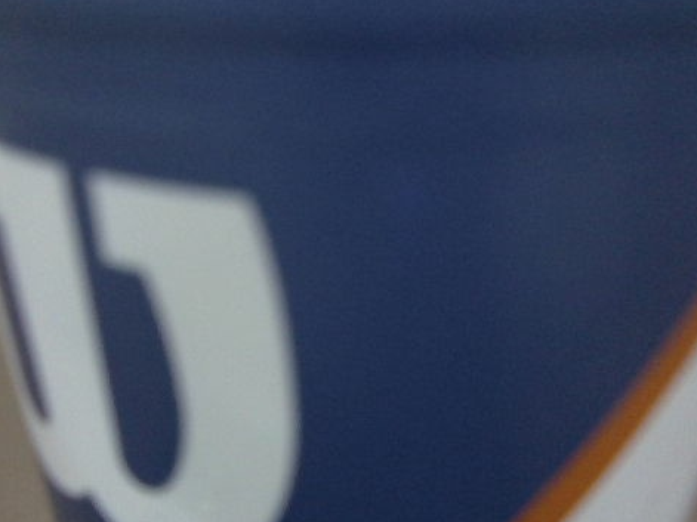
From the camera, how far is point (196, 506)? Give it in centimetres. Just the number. 16
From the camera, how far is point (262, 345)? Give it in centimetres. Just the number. 15
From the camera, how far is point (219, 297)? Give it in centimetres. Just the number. 16
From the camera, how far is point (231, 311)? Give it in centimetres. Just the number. 16
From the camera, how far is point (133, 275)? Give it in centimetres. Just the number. 17
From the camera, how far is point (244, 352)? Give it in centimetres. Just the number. 15
